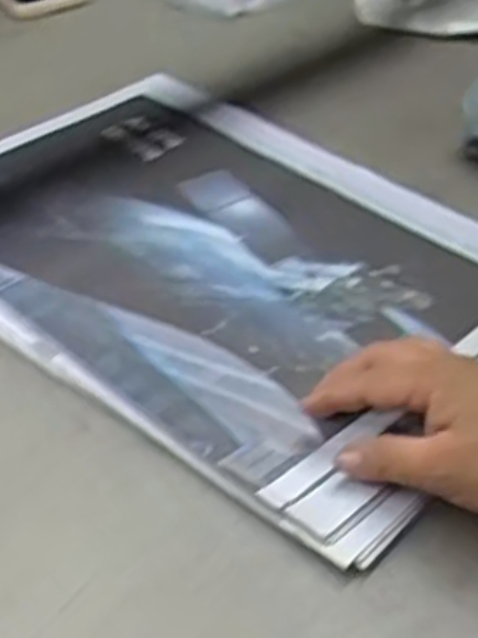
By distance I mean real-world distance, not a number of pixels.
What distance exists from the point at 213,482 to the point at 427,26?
58.3 centimetres

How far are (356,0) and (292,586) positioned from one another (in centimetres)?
66.4

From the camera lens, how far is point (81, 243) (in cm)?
62.7

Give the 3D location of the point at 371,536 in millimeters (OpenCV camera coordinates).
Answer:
(62, 103, 439)

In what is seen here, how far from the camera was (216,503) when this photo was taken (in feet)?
1.517

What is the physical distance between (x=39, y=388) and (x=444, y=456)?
0.231 m

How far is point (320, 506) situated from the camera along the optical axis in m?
0.448

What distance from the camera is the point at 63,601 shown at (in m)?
0.428

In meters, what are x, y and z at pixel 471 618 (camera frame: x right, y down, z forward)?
(0.105, 0.135, 0.417)

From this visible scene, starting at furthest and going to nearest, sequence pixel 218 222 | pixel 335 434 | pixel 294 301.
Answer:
pixel 218 222 > pixel 294 301 > pixel 335 434

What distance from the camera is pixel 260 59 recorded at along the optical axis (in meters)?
0.905

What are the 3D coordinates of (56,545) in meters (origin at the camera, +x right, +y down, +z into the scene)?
(-0.089, 0.110, 0.448)

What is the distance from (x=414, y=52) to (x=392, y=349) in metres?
0.442

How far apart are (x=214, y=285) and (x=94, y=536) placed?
194 millimetres

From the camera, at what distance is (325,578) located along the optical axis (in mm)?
429

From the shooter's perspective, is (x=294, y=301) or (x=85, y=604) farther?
(x=294, y=301)

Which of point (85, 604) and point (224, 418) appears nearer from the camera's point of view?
point (85, 604)

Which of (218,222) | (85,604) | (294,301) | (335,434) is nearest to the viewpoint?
(85,604)

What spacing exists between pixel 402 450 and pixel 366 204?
266mm

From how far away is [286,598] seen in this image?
42.3 cm

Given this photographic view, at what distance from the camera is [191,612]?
417 millimetres

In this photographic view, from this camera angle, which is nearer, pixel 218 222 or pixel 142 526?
pixel 142 526

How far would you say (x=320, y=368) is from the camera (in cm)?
52.6
